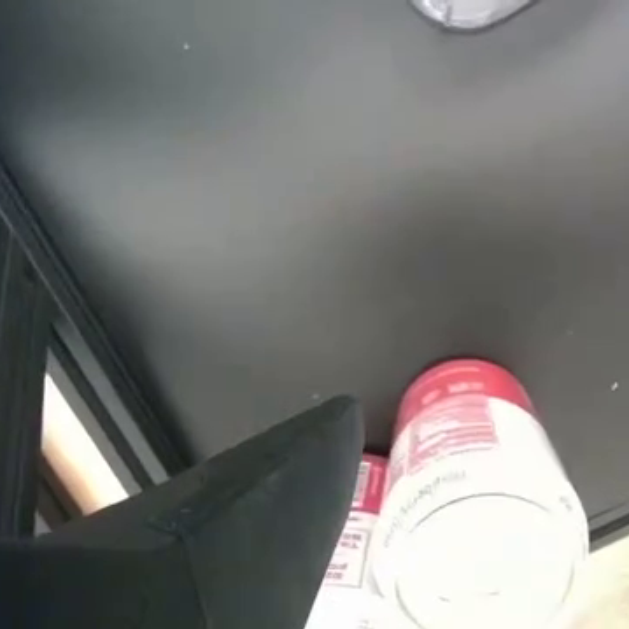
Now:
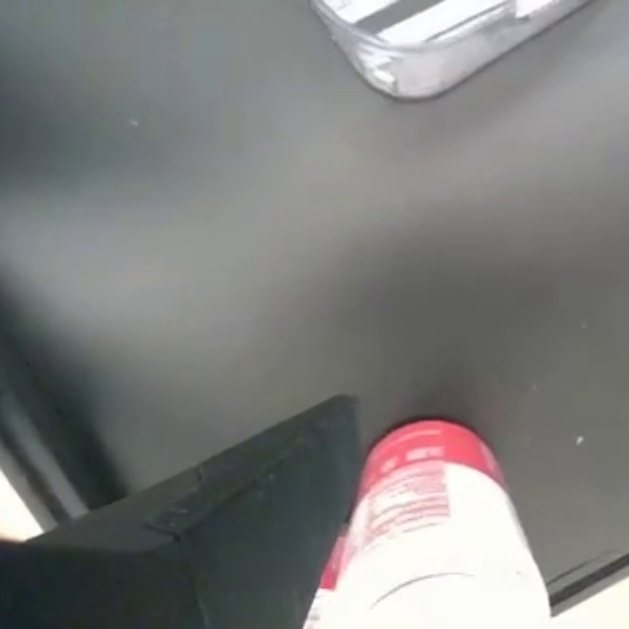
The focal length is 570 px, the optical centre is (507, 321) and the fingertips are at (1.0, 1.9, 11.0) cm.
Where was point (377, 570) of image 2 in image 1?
[424, 489]
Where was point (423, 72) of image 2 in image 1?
[471, 2]
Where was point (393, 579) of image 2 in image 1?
[440, 497]
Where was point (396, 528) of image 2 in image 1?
[443, 451]
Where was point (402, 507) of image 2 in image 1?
[447, 432]
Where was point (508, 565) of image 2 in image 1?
[551, 490]
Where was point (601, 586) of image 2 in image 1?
out of view
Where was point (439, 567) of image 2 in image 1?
[485, 487]
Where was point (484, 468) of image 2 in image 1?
[522, 404]
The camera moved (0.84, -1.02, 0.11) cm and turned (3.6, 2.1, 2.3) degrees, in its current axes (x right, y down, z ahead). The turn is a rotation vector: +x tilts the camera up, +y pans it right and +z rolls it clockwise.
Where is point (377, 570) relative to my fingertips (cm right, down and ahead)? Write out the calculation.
Match in image 1: (424, 489)
Lens distortion: small
Without the rotation = (424, 489) rotated by (-3.6, -2.1, -2.3) degrees = (408, 534)
Shift in y = 534 - 570 = -36 px
Pixels from centre = 534 - 321 = 213 px
Depth = (focal length · move down - pixels from centre · move ahead) / shift = (570 · (-1.02) - 213 · 0.11) / (-36) = (-581.4 - 23.43) / (-36) = -604.83 / (-36) = 16.8 cm
Right of the camera = (x - centre x) · depth / focal length = (377 - 507) · 16.8 / 570 = -3.8 cm
Down from the camera = (y - centre y) · depth / focal length = (570 - 321) · 16.8 / 570 = 7.3 cm
Offset = (right, down, depth) - fingertips = (-3.8, 7.3, 16.8) - (1.0, 1.9, 11.0) = (-4.8, 5.4, 5.8) cm
Between the fingers? no
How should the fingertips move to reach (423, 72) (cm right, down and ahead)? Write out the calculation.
Match in image 1: (471, 2)
Lens distortion: small
Without the rotation = (471, 2) rotated by (-3.6, -2.1, -2.3) degrees = (440, 49)
Shift in y = 49 - 72 = -23 px
Pixels from centre = 49 - 321 = -272 px
Depth = (focal length · move down - pixels from centre · move ahead) / shift = (570 · (-1.02) - (-272) · 0.11) / (-23) = (-581.4 - (-29.92)) / (-23) = -551.48 / (-23) = 24.0 cm
Right of the camera = (x - centre x) · depth / focal length = (423 - 507) · 24.0 / 570 = -3.5 cm
Down from the camera = (y - centre y) · depth / focal length = (72 - 321) · 24.0 / 570 = -10.5 cm
Offset = (right, down, depth) - fingertips = (-3.5, -10.5, 24.0) - (1.0, 1.9, 11.0) = (-4.5, -12.4, 13.0) cm
Between the fingers? no
